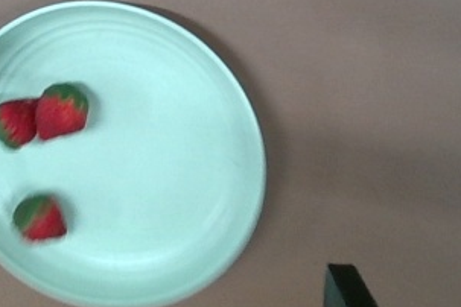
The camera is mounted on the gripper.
1. Tell me how wide the red strawberry at (64,105) is.
Probably around 3.1 cm.
2. What is the distance between the pale mint-green plate at (158,186) and the red strawberry at (64,105), measured point to point?
It comes to 7.9 cm.
